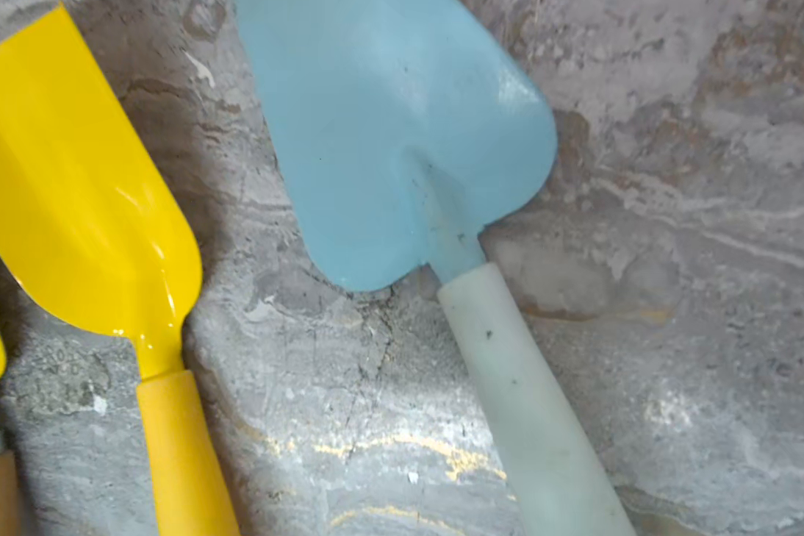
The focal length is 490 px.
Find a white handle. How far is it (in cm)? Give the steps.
Position in the image: (557, 478)
Edges: (508, 483), (591, 445)
Apparent span = √((591 − 508)² + (483 − 445)²) = 91 px
Real span ≈ 2.3 cm
Depth = focal length × real span ÷ apparent span = 490 × 2.3 ÷ 91 = 12.4 cm
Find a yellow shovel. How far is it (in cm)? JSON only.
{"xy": [23, 126], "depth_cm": 15.5}
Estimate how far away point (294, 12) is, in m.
0.13
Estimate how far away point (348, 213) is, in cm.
14.1
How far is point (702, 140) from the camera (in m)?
0.12
